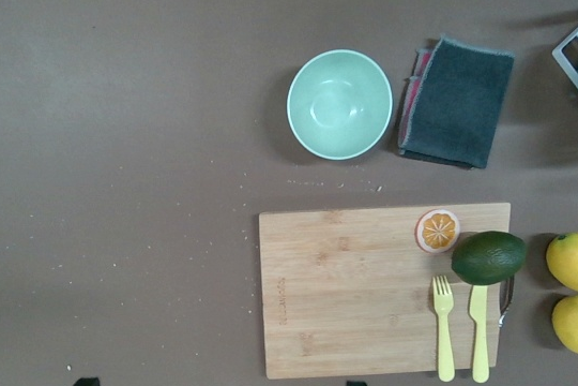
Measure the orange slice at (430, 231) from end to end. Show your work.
Physical size ≈ 5.7 cm
Endpoints: (415, 231), (459, 231)
Size in the image = 459 - 415 = 44 px
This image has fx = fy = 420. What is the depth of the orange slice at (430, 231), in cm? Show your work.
Distance from the camera = focal length * physical size / size in the image = 420 * 5.7 / 44 = 54.4 cm
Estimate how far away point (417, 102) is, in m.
0.497
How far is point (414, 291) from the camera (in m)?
0.555
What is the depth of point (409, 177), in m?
0.536
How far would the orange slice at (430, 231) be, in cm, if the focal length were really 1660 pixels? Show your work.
Distance from the camera = focal length * physical size / size in the image = 1660 * 5.7 / 44 = 215.0 cm
